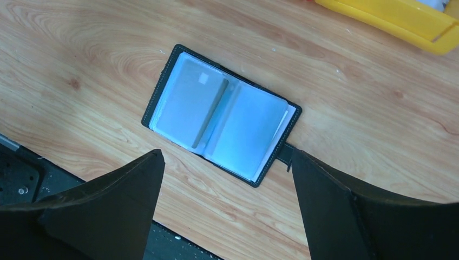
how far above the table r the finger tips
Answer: Approximately 117 mm.
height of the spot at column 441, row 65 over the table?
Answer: Approximately 0 mm.
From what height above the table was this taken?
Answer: Approximately 259 mm.
